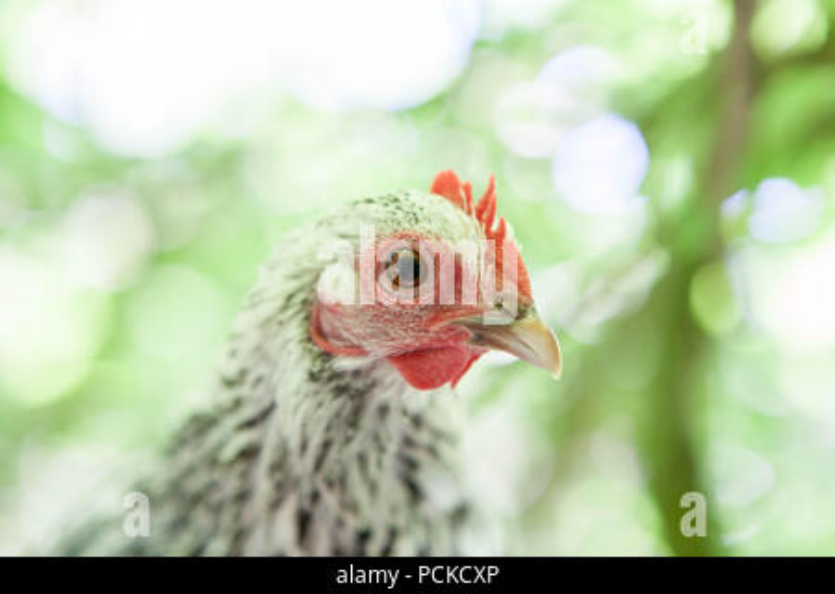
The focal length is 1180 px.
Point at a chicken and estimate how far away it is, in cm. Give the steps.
Pixel: (346, 390)
Edge pixels: (197, 554), (494, 190)
Size in the image = sqrt((494 - 197)^2 + (554 - 190)^2) = 470 px
Real size: about 12.5 cm
Distance from the camera = focal length * real size / size in the image = 1180 * 12.5 / 470 = 31.4 cm
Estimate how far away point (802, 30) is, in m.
0.394
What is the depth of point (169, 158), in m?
0.414
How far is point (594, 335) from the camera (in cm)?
41.6
